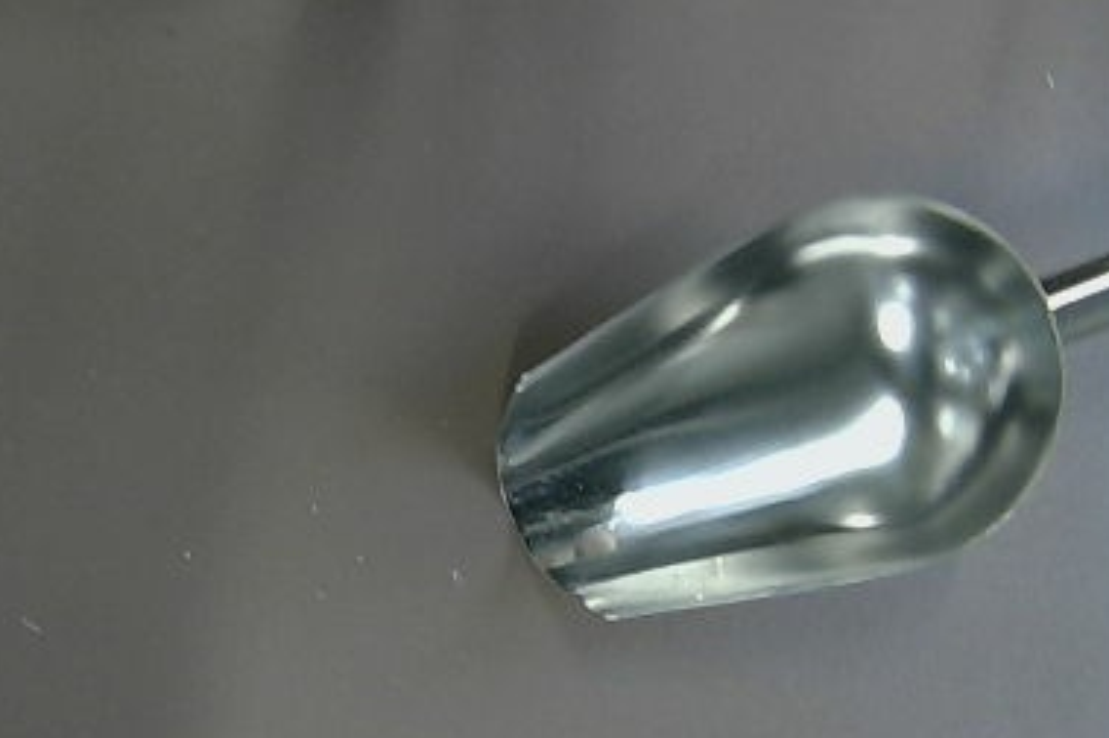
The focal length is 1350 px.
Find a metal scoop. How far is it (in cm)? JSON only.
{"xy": [829, 405], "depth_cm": 36.7}
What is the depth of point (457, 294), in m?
0.384
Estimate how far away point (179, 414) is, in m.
0.378
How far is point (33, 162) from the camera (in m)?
0.375
